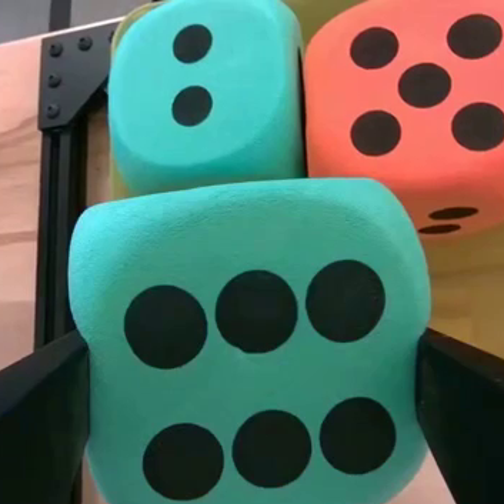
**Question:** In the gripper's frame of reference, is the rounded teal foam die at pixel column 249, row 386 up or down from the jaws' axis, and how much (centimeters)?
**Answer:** 0.1 cm down

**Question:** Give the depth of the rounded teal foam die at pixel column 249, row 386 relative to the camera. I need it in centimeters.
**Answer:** ~9.4 cm

